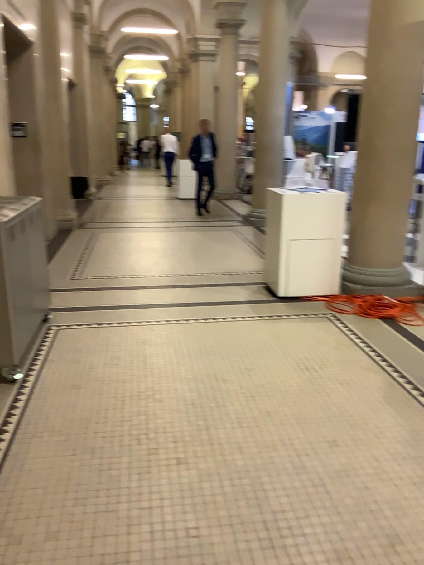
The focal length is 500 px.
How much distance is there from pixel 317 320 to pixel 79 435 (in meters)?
2.30

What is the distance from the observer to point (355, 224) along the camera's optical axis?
4743mm

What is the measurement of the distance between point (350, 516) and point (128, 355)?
1.88 m

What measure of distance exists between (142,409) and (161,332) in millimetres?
1153

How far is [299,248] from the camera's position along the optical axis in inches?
182

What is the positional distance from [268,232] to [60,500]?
3356 millimetres

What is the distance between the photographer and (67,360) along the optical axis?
3.36 metres

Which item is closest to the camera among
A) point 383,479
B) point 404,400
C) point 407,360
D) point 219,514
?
point 219,514

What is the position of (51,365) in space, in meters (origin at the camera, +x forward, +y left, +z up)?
(3.29, 1.06, -0.55)

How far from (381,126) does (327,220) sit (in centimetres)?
94

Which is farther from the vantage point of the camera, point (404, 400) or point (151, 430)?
point (404, 400)

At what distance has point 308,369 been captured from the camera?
327 centimetres

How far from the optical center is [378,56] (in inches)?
169

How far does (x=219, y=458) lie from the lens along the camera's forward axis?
236 centimetres

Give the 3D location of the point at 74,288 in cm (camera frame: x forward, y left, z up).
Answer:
(482, 133, -5)

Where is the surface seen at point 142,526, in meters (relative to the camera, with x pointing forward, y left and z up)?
(1.94, 0.27, -0.94)

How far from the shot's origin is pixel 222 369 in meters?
3.27

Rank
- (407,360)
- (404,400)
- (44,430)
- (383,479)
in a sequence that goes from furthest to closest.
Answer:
1. (407,360)
2. (404,400)
3. (44,430)
4. (383,479)

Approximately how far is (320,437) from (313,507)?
1.67ft

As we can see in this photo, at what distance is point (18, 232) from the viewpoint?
11.1 ft

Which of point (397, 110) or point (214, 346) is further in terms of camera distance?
point (397, 110)

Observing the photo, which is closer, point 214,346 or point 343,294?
point 214,346

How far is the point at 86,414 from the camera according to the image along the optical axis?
2.71 meters
